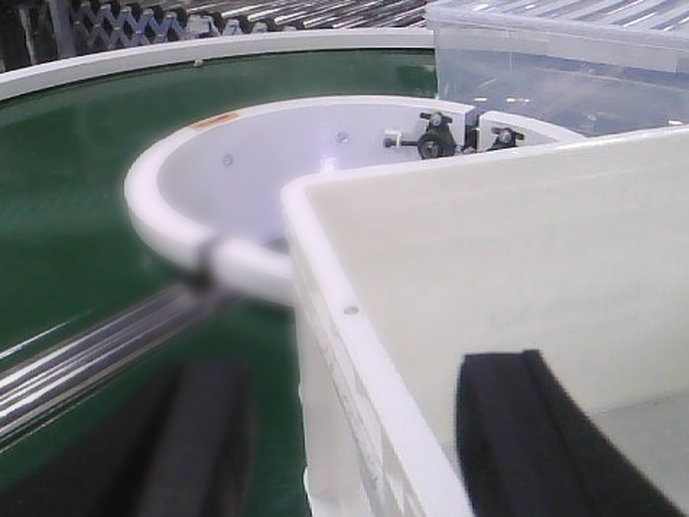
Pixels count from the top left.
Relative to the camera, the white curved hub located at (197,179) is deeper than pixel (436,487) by 85 cm.
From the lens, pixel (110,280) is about 78 cm away.
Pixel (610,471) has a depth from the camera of 9 cm.
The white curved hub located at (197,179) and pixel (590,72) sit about 61 cm from each other.
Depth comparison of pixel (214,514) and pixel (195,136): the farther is pixel (195,136).
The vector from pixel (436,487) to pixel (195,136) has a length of 92 cm.
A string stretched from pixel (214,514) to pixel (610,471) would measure 5 cm.
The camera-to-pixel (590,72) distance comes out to 105 cm.
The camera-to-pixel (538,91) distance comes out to 113 cm.
